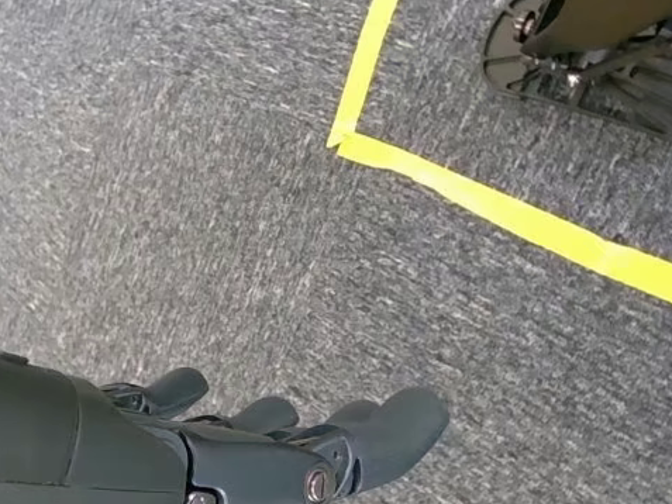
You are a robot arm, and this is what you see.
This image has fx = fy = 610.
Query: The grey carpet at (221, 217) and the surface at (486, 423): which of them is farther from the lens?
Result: the grey carpet at (221, 217)
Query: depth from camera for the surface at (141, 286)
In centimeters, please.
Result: 63.9 cm
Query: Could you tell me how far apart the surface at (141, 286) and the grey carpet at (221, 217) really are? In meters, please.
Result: 0.135 m
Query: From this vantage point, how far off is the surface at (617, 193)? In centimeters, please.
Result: 40.9 cm
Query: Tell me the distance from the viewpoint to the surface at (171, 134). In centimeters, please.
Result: 62.5 cm
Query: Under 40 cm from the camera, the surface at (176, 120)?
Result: no
